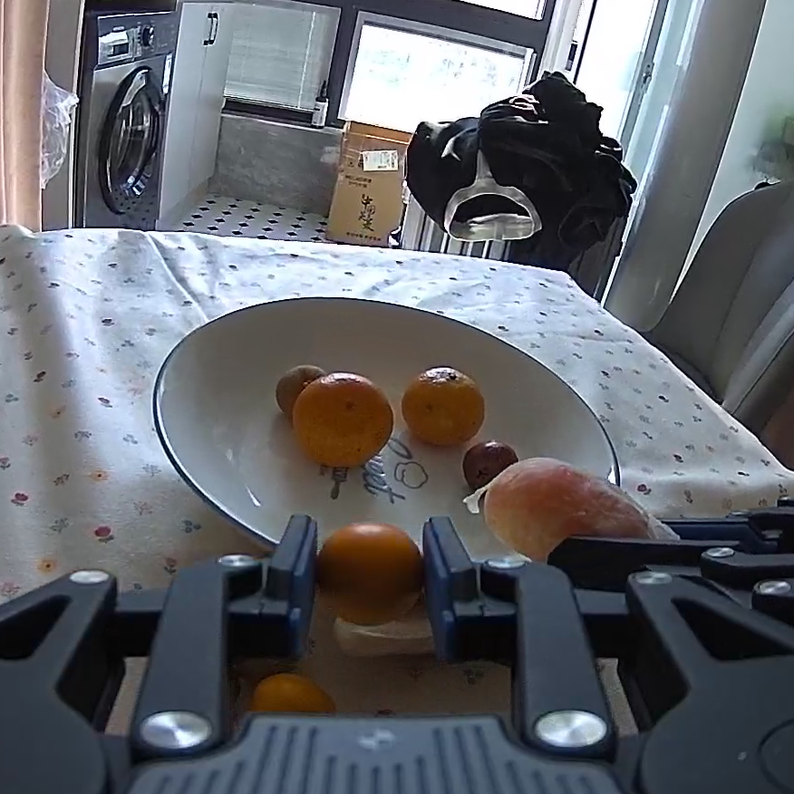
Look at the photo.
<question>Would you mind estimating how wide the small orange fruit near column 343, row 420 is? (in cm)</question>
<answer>4.2 centimeters</answer>
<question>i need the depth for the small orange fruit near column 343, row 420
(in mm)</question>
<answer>292 millimeters</answer>
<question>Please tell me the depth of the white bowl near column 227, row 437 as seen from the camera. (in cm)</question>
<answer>29.9 centimeters</answer>
